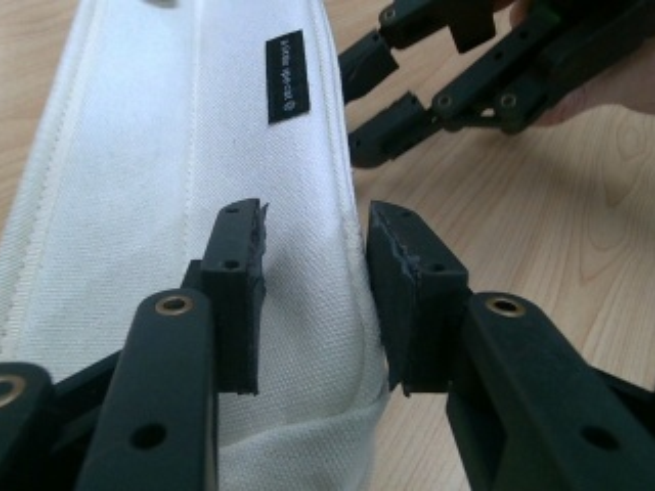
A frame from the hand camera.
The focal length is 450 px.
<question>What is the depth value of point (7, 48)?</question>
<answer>0.187 m.</answer>
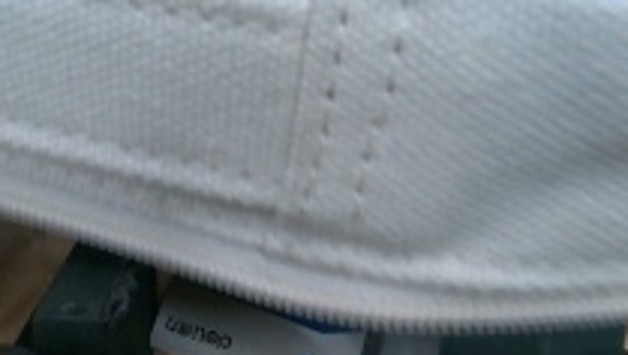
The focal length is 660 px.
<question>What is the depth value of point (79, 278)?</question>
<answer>0.075 m.</answer>
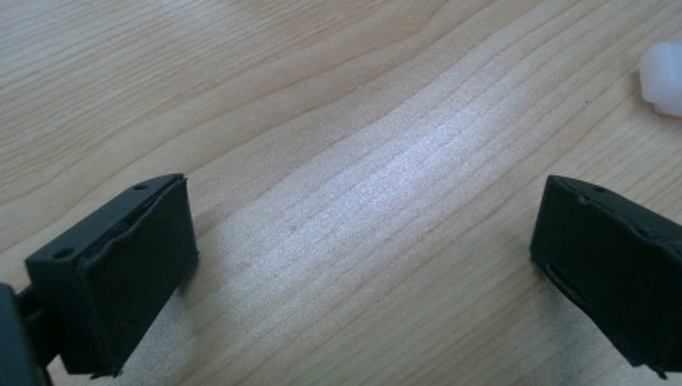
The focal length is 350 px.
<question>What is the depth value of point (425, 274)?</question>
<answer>0.095 m.</answer>
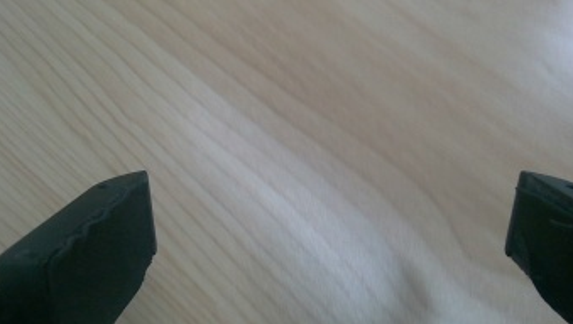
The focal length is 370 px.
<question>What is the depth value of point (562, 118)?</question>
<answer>0.161 m.</answer>
